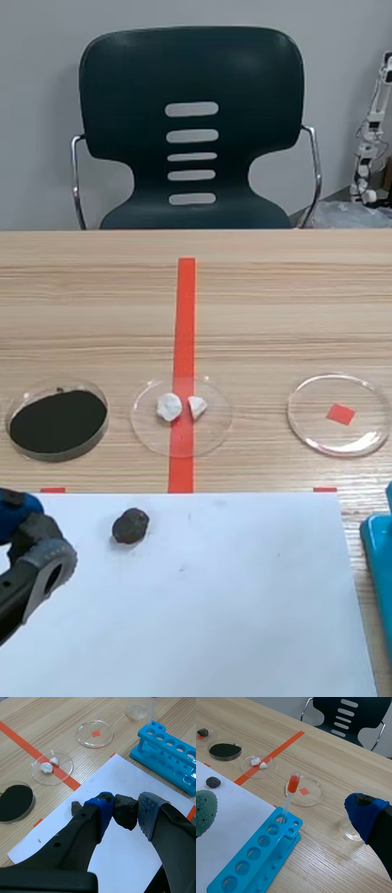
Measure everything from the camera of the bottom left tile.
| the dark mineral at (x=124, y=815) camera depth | 140 millimetres. |
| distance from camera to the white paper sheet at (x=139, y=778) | 342 millimetres. |
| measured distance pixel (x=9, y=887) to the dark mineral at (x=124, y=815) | 105 millimetres. |
